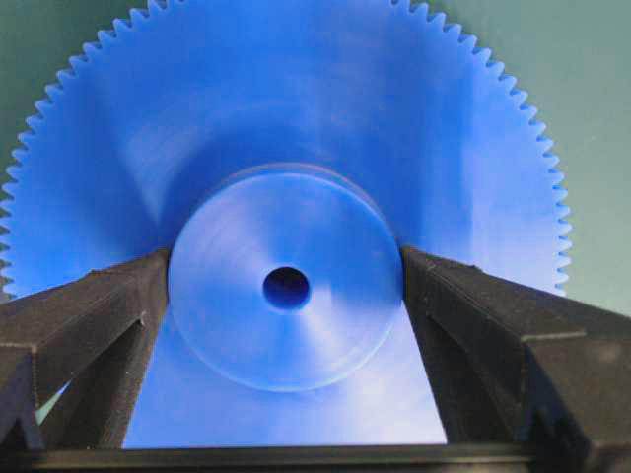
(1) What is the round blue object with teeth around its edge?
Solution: It is a gear.
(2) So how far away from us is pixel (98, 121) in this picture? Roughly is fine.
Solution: Approximately 16 cm.
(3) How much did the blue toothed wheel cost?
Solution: The photo can't tell us what it cost.
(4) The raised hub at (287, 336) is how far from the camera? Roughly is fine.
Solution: Approximately 17 cm.
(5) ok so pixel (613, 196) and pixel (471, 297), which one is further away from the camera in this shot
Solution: Pixel (613, 196).
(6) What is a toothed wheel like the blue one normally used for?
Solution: It is normally used to pass turning motion between parts of a machine.
